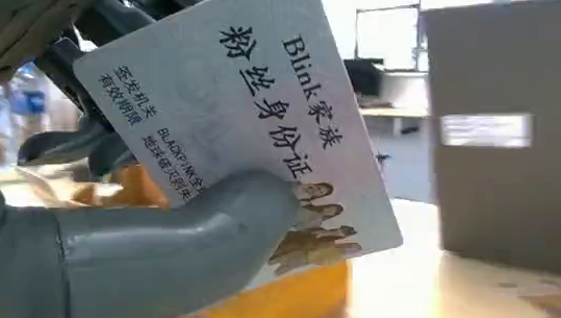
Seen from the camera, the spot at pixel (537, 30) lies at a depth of 13 inches.
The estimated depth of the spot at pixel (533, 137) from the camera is 15 inches.
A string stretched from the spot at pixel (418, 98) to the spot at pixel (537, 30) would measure 101 inches.
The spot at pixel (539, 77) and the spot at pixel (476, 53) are 2 inches apart.
